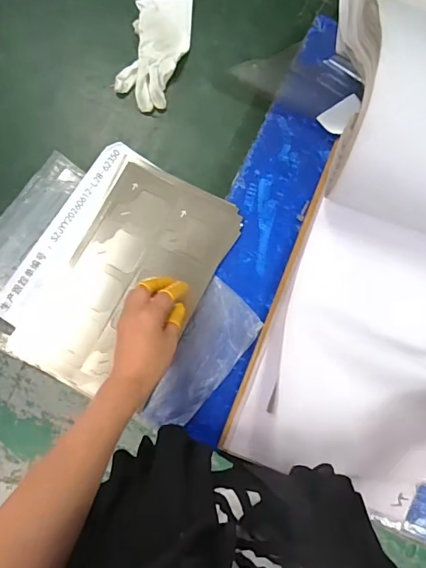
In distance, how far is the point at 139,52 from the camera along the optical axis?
601mm

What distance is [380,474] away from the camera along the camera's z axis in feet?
1.836

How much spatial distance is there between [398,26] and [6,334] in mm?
610

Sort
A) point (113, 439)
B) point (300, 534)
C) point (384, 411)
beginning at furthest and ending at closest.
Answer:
point (384, 411) > point (113, 439) > point (300, 534)

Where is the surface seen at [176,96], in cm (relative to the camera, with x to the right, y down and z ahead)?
(-5.3, -27.4, 61.0)

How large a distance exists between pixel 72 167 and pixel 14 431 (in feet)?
3.501

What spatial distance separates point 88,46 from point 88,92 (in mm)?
65

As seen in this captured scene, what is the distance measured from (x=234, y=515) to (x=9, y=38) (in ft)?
2.260

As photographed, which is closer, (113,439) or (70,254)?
(113,439)

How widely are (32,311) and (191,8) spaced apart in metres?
0.499

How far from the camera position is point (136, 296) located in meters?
0.483

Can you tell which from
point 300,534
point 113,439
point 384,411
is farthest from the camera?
point 384,411

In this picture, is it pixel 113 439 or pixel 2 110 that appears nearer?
pixel 113 439

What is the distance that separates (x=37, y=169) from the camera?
0.600 meters

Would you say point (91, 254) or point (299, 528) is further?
point (91, 254)

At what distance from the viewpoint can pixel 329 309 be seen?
0.566 m

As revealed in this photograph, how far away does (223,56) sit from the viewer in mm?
615

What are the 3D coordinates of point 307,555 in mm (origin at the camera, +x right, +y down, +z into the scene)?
(72, 208, 321)

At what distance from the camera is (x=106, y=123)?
0.609 metres

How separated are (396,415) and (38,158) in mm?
616

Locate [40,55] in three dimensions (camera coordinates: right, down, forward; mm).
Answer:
(-253, -334, 610)

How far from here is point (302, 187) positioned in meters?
0.602

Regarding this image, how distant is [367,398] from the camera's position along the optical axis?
0.565 m
